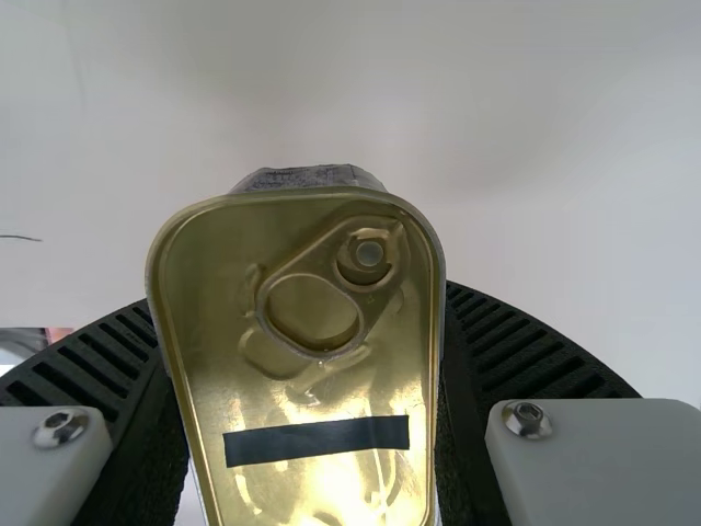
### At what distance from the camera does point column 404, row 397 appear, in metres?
0.087

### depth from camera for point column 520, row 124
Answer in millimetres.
223

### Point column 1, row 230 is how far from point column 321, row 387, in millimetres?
253

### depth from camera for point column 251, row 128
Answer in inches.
8.9

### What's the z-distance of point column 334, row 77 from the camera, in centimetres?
21.8

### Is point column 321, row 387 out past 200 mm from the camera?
No.

